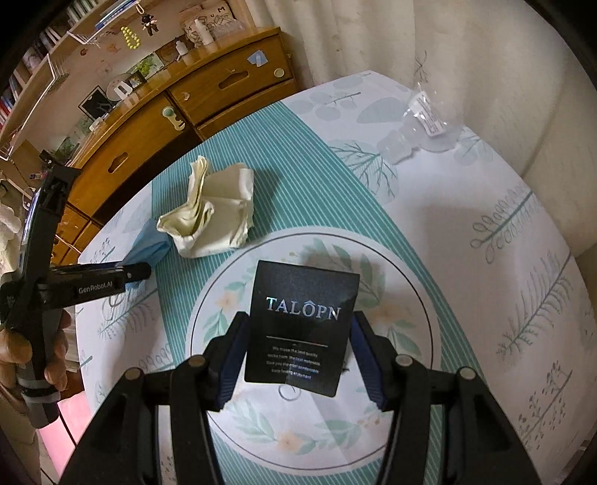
The spot at (252, 354) and the spot at (237, 141): which is further from the camera? -> The spot at (237, 141)
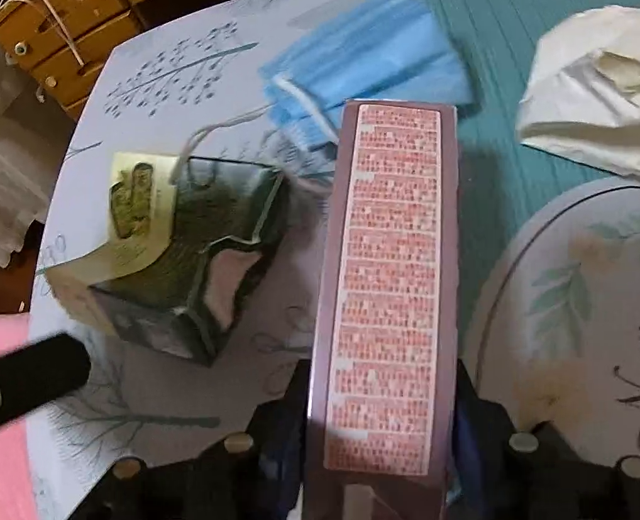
The spot at (156, 479) and the spot at (253, 153): which is further from the camera? -> The spot at (253, 153)
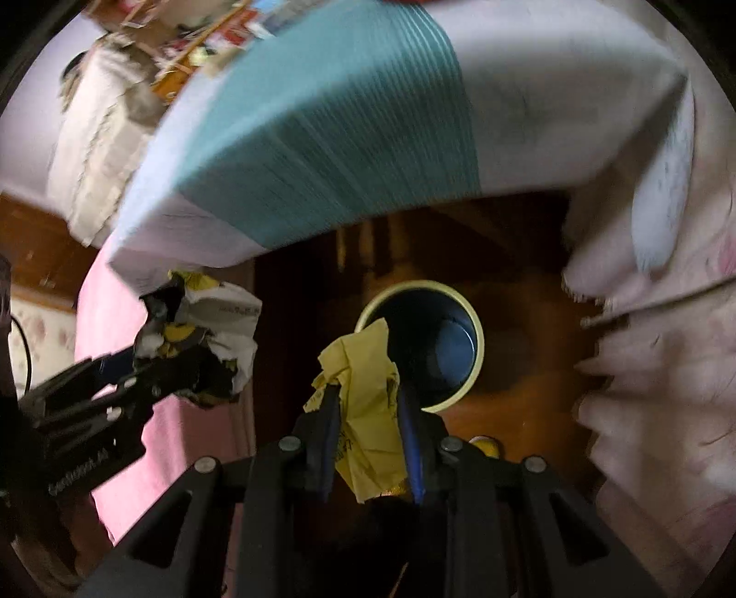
The spot at (531, 292) and the spot at (543, 150): which is further from the camera? -> The spot at (531, 292)
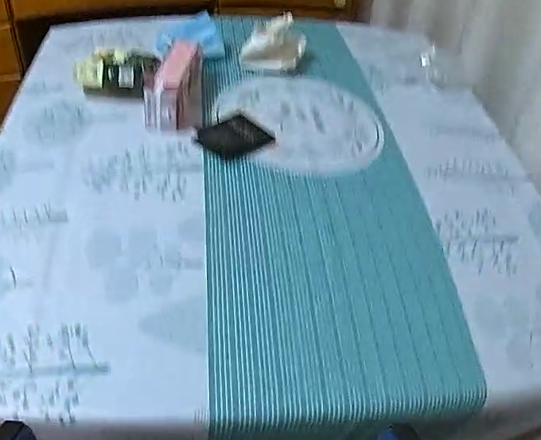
The spot at (15, 170) and the spot at (153, 431): which is further from the camera? -> The spot at (15, 170)
